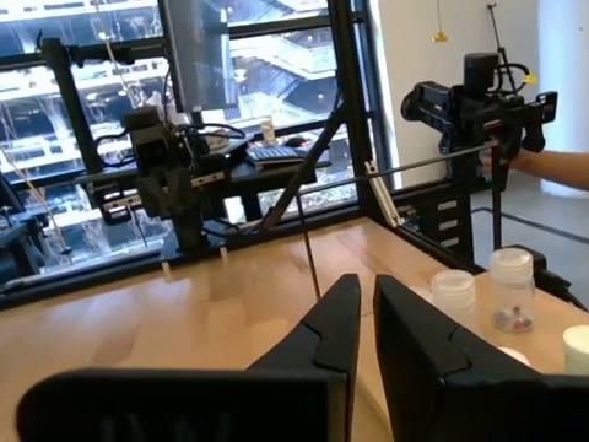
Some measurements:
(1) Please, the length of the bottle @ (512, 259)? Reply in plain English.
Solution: Around 6.9 cm long.
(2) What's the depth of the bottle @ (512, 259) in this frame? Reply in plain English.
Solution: The bottle @ (512, 259) sits about 31.5 cm away.
